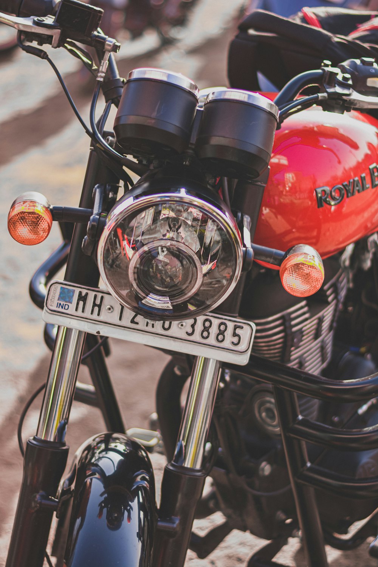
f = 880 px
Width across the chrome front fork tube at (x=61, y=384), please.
1.5 inches
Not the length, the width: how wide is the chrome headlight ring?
6.8 inches
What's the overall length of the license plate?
11.0 inches
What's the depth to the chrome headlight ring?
41.5 inches
